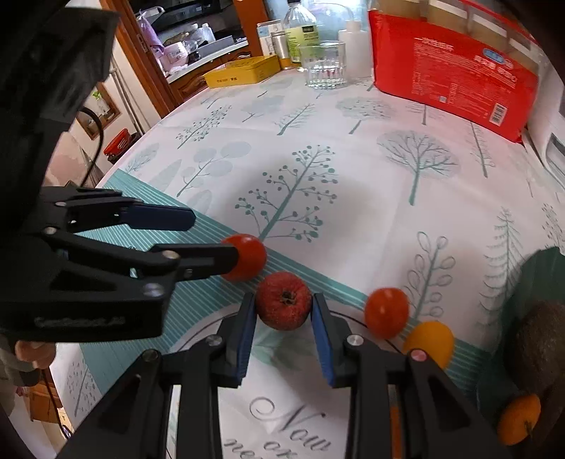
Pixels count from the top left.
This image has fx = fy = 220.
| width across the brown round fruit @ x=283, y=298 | 30 millimetres |
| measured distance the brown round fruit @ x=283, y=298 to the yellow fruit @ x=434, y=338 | 85 millimetres |
